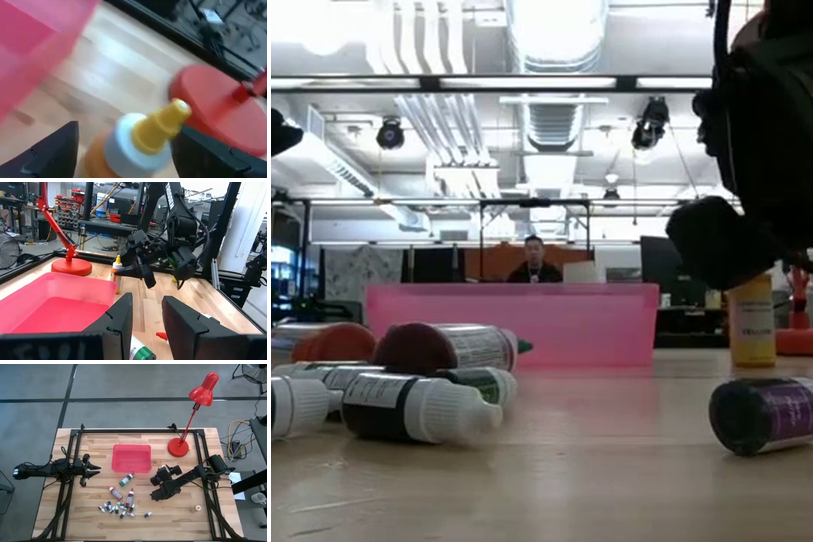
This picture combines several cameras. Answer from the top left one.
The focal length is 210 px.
Quick sanity check: is the bottle located at (122, 156) closer than 0.01 metres to the end effector tips?

no

